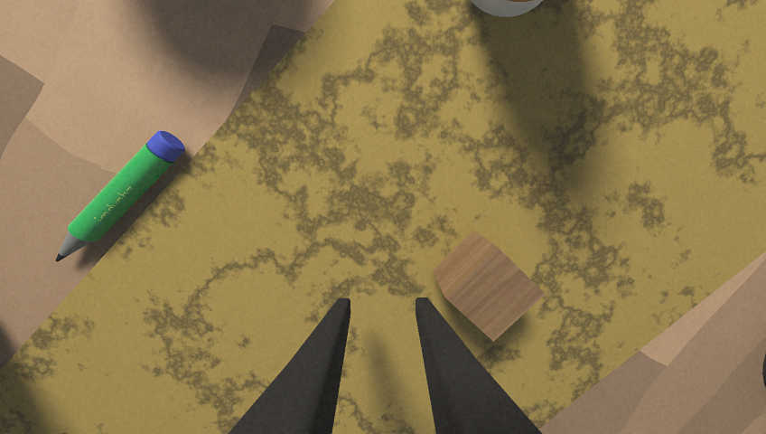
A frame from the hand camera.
- How far must the jaws travel forward to reach the level of the surface at (222,135) (centimetres)?
= 3.3
- How far must the jaws travel forward to reach the level of the marker (centimetres)?
= 2.1
- How far must the jaws travel forward to reach the level of the surface at (193,334) (centimetres)?
= 3.1
- How far must the jaws travel forward to reach the level of the surface at (736,319) (centimetres)?
= 4.3
